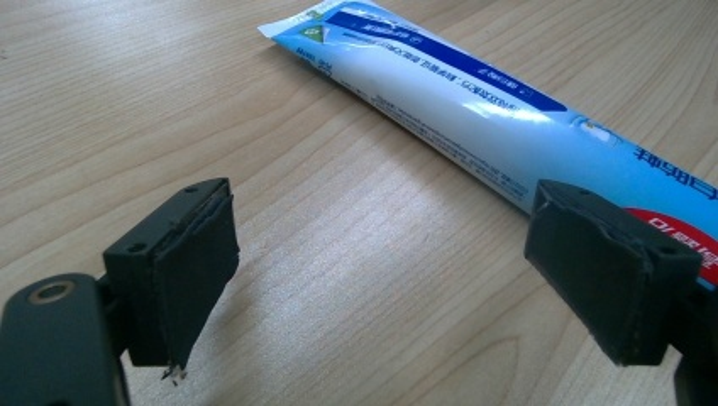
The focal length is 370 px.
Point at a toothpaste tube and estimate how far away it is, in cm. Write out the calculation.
Location: (517, 139)
Edge pixels: (476, 177), (526, 85)
Apparent size = √((526 - 476)² + (177 - 85)²) = 105 px
Actual size ≈ 3.6 cm
Depth = focal length × actual size / apparent size = 370 × 3.6 / 105 = 12.7 cm
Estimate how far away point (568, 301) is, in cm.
8.3
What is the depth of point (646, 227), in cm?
7.2
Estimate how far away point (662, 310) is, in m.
0.07
